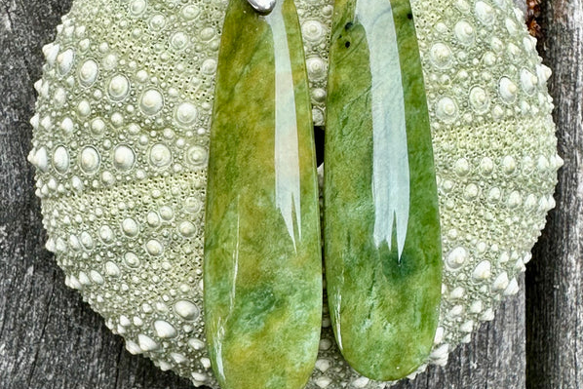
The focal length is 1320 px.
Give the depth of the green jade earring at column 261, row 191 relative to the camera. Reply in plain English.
The depth is 15.4cm.
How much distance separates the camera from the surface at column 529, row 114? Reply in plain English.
16.9cm.
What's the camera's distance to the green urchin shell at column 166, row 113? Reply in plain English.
About 15.9cm from the camera.
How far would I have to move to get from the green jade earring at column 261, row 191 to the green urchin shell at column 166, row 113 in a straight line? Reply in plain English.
The distance is about 1.6cm.
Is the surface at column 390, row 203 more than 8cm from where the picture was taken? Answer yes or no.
Yes.
